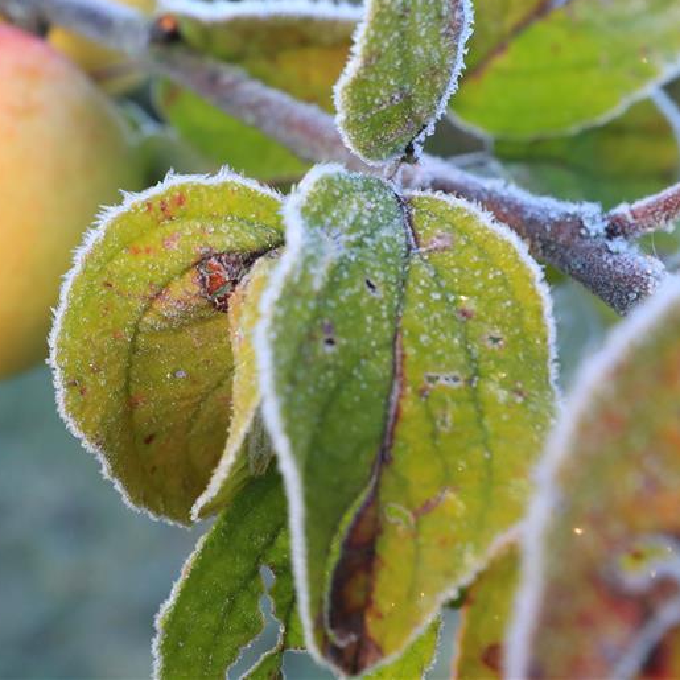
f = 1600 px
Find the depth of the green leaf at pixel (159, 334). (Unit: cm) 18 centimetres
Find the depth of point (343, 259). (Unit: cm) 16 centimetres
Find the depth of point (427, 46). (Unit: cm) 17 centimetres
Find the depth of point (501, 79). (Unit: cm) 26 centimetres
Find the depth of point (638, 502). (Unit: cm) 14 centimetres
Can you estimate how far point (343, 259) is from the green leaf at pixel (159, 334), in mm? 28 millimetres
